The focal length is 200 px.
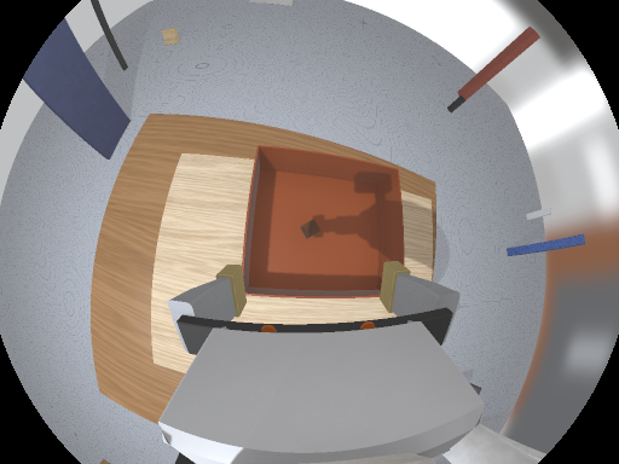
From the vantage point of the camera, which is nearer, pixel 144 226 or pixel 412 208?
pixel 144 226

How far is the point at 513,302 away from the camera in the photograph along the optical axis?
1.367 meters

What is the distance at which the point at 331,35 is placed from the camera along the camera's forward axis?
1449 millimetres

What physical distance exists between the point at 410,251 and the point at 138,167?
601mm

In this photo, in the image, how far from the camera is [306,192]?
35.9 cm

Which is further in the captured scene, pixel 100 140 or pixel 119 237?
pixel 100 140

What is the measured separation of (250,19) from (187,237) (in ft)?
8.696

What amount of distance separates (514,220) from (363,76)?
2.375 meters

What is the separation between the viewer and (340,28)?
1.529 metres

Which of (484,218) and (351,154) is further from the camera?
(484,218)

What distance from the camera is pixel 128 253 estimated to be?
0.275 metres

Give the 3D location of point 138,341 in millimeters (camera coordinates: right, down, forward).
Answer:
(-328, 210, 249)

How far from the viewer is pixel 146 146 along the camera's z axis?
0.312m

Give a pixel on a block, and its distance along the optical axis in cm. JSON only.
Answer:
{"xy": [310, 228], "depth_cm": 32.7}

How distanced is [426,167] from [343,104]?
763 mm

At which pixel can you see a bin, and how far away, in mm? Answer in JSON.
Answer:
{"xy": [342, 215], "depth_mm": 365}

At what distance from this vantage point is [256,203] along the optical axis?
33.8 cm

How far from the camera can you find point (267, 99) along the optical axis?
3.710ft

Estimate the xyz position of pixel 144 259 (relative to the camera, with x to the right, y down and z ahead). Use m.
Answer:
(-0.301, 0.050, 0.282)
